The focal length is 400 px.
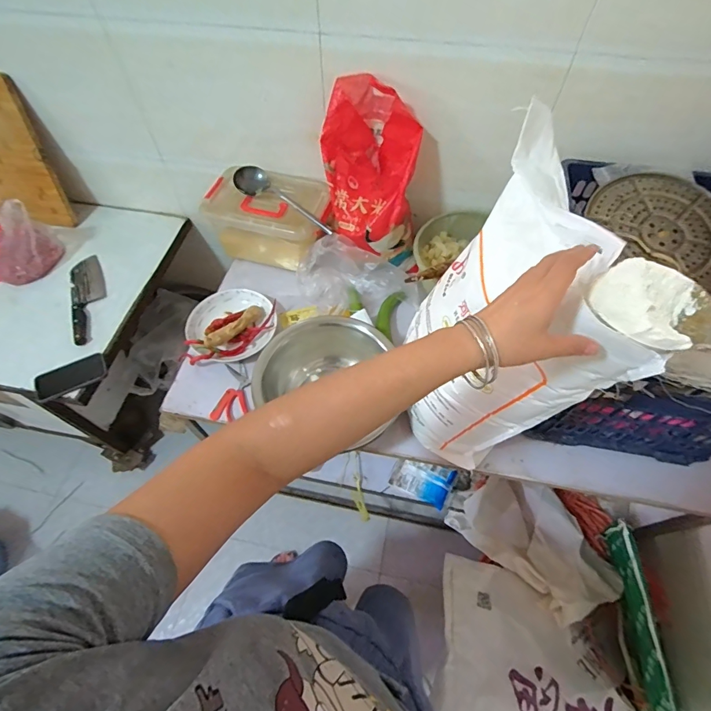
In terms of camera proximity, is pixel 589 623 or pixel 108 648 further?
pixel 589 623

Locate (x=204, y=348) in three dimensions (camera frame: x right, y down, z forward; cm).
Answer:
(-32.0, -1.4, 85.2)

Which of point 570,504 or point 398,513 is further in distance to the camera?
point 398,513

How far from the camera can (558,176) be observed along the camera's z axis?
50.9cm

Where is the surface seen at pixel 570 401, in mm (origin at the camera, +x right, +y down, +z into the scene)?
(259, 55, 484)

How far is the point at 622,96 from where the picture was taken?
2.422ft

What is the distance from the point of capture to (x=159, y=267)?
3.667ft

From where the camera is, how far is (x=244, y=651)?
26.2cm

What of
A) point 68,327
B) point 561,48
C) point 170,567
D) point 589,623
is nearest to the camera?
point 170,567

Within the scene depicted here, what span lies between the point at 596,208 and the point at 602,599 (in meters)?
0.800

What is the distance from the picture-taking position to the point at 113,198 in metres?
1.210

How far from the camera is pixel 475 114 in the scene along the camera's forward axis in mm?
829

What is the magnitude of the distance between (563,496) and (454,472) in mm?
296

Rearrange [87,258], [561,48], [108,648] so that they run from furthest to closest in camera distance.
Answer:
[87,258] > [561,48] > [108,648]

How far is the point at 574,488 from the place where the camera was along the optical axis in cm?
74.5

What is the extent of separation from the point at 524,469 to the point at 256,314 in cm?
64.9

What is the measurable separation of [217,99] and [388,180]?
0.513 metres

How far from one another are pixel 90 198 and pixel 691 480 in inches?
64.14

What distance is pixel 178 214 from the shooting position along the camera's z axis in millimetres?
1262

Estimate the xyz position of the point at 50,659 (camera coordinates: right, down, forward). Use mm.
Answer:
(-137, 136, 180)

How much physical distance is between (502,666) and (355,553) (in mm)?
645

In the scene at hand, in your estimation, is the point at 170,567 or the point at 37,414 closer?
the point at 170,567

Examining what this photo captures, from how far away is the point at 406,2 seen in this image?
28.48 inches
